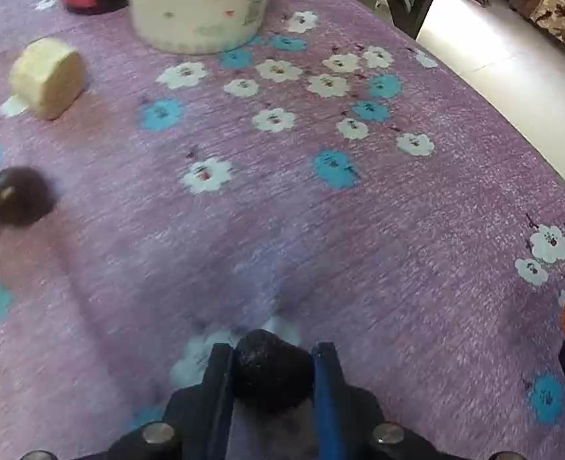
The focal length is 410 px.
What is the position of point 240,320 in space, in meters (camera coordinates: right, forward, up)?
(-0.015, 0.140, -0.032)

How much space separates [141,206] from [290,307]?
7.3cm

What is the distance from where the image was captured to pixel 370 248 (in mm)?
166

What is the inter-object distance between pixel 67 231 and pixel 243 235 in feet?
0.235

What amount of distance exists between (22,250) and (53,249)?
14 millimetres

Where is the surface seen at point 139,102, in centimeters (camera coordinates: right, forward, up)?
(-7.2, 19.0, 6.5)

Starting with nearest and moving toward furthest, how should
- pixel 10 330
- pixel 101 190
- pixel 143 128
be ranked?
pixel 10 330 → pixel 101 190 → pixel 143 128

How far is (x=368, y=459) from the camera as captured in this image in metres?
0.073

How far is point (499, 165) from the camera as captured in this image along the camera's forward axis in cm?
20.9

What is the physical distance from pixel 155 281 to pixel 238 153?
0.235 ft

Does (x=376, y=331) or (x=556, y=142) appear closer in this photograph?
(x=376, y=331)

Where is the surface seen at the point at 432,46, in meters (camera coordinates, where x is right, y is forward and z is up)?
(0.759, 1.805, 0.932)

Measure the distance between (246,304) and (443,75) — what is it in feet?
0.665

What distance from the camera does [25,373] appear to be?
0.374 feet

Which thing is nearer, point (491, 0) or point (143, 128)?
point (143, 128)

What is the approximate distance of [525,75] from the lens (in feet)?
6.348

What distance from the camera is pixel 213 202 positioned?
0.165 metres

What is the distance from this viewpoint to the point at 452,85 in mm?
239

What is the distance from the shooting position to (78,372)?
0.391 ft

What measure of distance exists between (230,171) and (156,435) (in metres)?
0.122

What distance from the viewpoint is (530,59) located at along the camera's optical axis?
2120 millimetres

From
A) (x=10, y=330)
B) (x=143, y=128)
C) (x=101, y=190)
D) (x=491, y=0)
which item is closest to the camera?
(x=10, y=330)

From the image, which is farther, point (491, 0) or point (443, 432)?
point (491, 0)
